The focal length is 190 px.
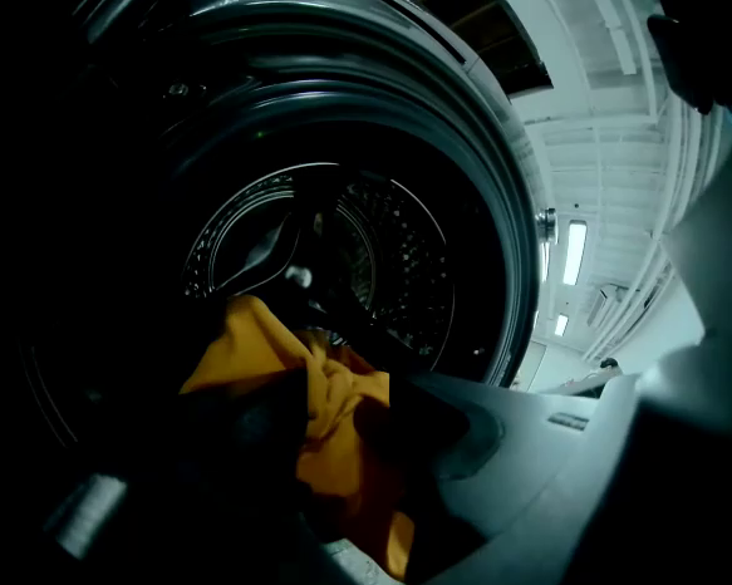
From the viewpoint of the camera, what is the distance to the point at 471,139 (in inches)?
4.93

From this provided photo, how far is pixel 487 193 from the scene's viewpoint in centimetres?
14.5

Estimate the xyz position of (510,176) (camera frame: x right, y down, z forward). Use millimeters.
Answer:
(157, -121, 156)

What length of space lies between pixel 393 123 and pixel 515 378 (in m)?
0.381

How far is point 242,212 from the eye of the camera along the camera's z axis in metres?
0.400

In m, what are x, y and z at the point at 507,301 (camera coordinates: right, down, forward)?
(0.166, 0.013, 0.196)

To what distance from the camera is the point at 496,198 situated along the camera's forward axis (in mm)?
152

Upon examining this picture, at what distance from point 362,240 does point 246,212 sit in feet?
1.133

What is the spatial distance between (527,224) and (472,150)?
12.8 cm

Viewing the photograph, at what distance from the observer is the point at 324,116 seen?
0.080 metres

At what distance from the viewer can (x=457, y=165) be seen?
0.124 m

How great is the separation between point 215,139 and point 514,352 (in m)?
0.377

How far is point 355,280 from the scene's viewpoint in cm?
61.5

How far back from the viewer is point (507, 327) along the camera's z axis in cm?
20.6

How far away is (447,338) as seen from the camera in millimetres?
282

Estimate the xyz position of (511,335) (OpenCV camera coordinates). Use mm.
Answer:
(194, 60, 220)
